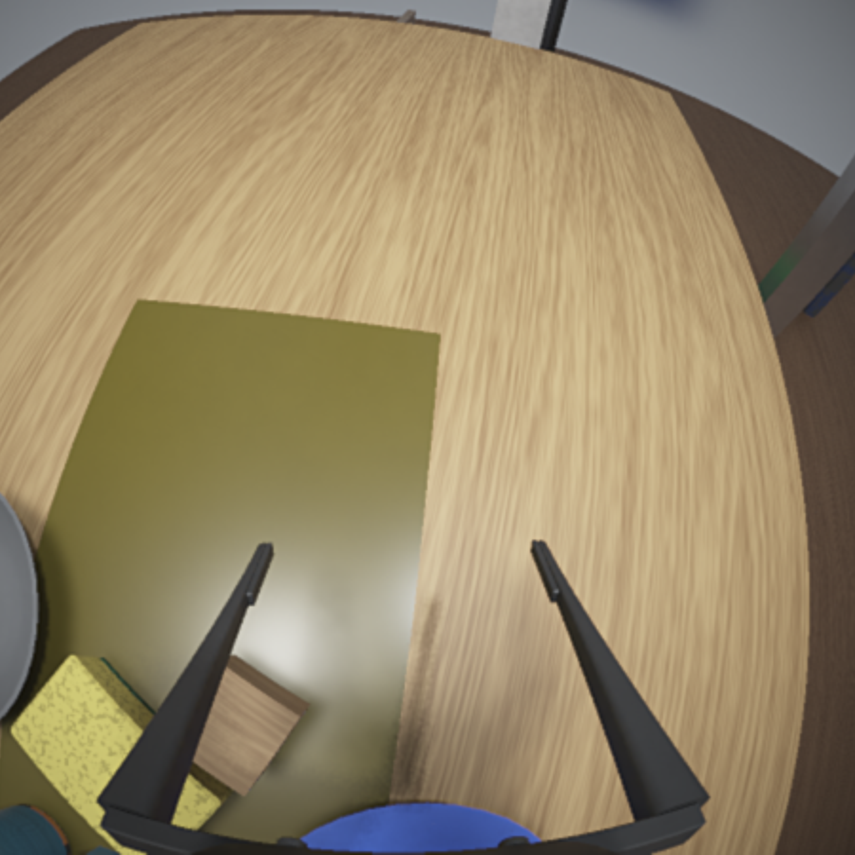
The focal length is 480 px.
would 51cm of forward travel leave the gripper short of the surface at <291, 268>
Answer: no
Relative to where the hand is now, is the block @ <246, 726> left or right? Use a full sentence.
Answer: Aligning the TCP with the block @ <246, 726> requires a shift to the left.
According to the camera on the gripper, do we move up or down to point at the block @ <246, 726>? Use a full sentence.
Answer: To line up on the block @ <246, 726>, the camera view shows the gripper should go down.
